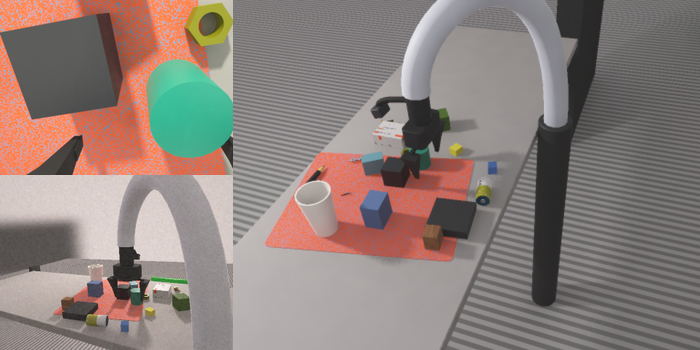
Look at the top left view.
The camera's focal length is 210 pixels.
- the nut in-plane gripper correction: Right by 4.6 centimeters; up by 7.8 centimeters.
- the nut distance along gripper axis: 1.6 centimeters.
